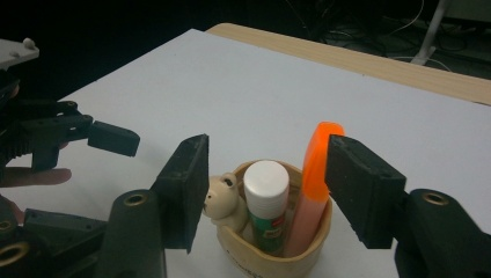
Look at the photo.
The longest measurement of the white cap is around 1.3 in.
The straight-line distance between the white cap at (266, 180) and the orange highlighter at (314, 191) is 1.1 in.
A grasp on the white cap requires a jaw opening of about 0.9 in.
